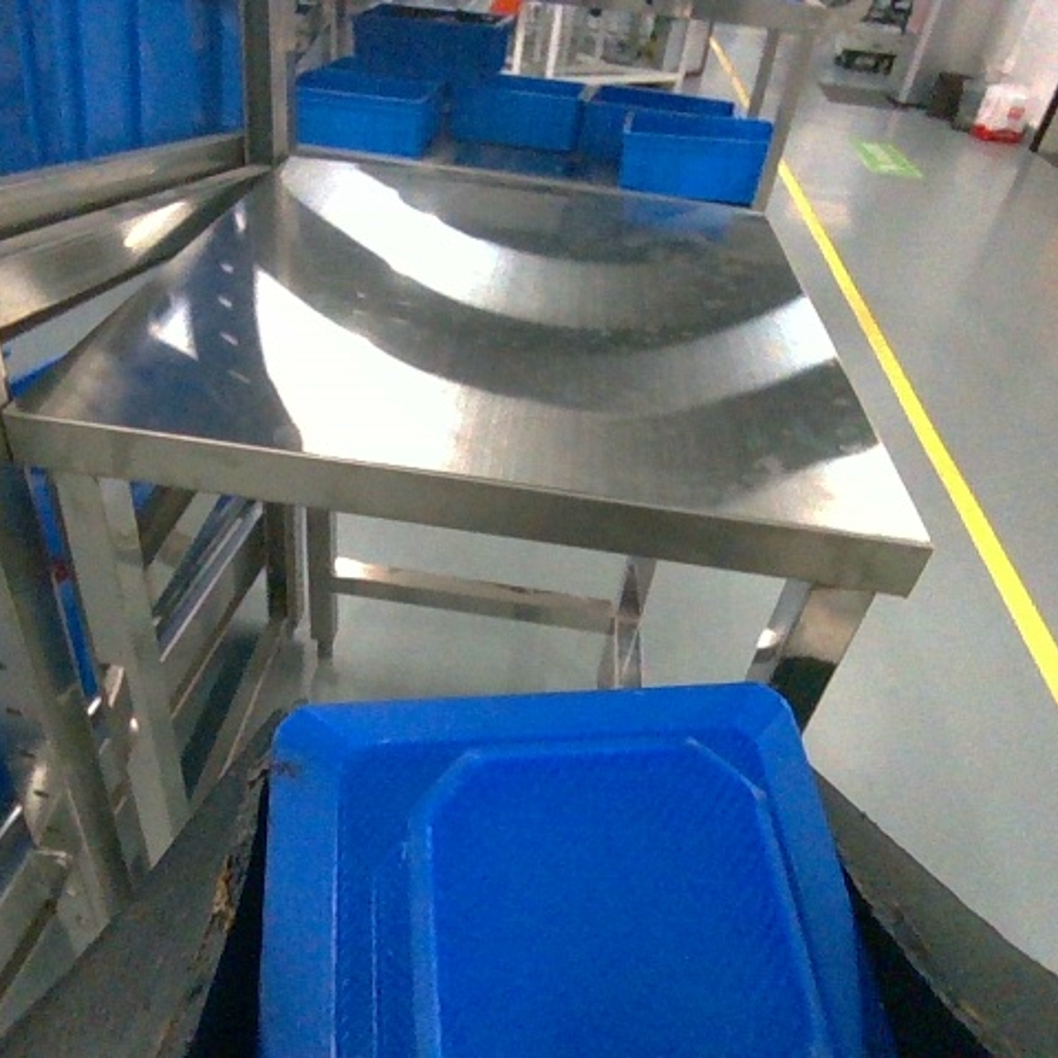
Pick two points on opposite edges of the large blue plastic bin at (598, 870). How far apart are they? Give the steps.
Physical span ≈ 4.5 cm
Edge pixels: (267, 870), (838, 870)
Span in the image = 838 − 267 = 571 px
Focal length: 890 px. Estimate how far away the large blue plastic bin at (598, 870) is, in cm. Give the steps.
Distance from the camera = focal length × physical span ÷ span in the image = 890 × 4.5 ÷ 571 = 7.0 cm
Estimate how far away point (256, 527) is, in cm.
133.5
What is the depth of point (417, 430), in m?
0.558
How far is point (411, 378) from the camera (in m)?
0.618
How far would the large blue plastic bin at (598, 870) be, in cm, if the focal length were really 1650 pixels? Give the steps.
Distance from the camera = focal length × physical span ÷ span in the image = 1650 × 4.5 ÷ 571 = 13.0 cm
